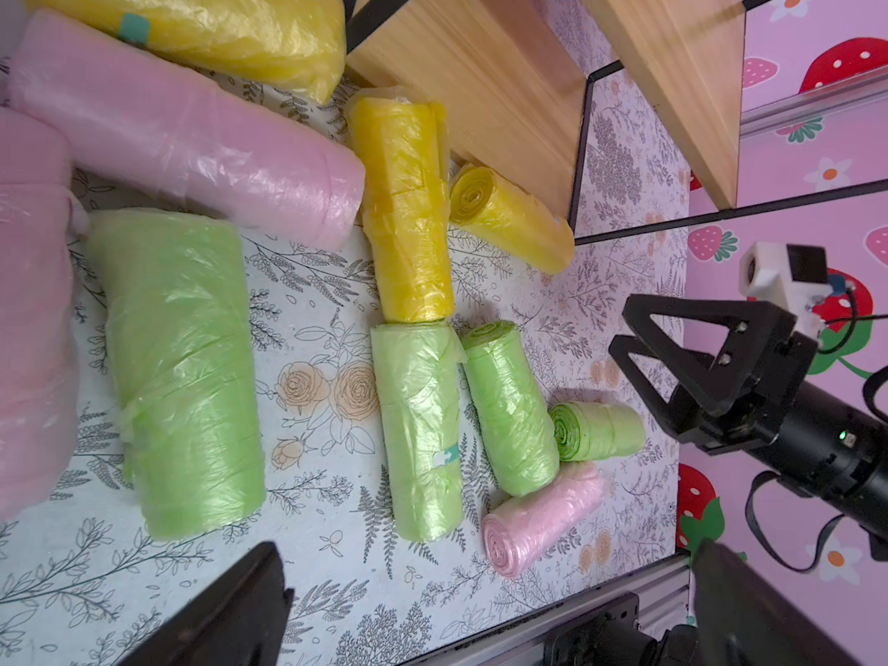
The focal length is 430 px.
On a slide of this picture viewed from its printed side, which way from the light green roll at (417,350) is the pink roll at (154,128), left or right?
left
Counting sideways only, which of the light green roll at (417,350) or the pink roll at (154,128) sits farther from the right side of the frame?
the pink roll
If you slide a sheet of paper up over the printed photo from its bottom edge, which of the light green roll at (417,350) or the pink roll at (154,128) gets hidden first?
the light green roll
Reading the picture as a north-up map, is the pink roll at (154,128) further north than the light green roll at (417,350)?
yes
